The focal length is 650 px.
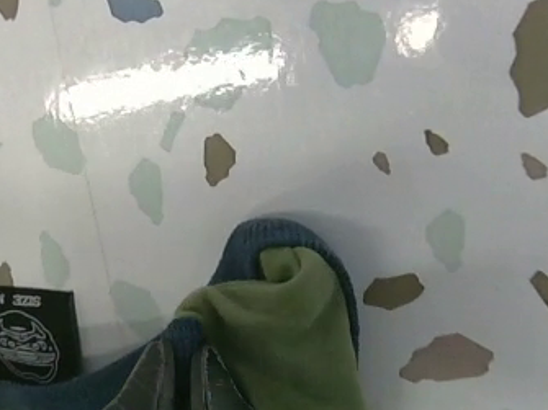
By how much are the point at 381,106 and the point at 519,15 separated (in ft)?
0.099

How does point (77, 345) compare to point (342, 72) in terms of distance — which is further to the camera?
point (77, 345)

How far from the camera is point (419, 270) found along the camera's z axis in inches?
5.94

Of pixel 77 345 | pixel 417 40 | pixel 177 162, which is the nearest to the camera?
pixel 417 40

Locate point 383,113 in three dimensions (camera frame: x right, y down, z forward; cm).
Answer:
(2.3, -1.9, 14.6)

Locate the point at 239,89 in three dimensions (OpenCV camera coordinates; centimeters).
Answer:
(-0.8, -2.7, 15.4)

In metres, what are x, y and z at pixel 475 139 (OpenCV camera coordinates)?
(0.041, -0.013, 0.142)

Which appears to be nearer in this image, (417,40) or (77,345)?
(417,40)

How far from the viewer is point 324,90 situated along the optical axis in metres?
0.148

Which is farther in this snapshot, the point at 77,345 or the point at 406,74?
the point at 77,345

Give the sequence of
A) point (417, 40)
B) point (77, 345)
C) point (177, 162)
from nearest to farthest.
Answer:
1. point (417, 40)
2. point (177, 162)
3. point (77, 345)

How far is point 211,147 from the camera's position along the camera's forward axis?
159mm

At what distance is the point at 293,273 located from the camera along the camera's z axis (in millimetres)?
150

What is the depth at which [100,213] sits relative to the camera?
17.2cm

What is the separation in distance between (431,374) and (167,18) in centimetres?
10.5

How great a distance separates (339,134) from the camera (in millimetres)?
149

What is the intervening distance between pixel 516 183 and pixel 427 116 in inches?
0.90

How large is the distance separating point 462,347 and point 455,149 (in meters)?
0.045

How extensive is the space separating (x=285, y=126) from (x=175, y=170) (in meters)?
0.031

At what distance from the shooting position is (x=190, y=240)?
16.6 cm

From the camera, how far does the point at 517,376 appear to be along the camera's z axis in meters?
0.150

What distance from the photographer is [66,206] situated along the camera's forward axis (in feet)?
0.574

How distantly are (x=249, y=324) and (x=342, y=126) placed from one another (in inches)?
1.91
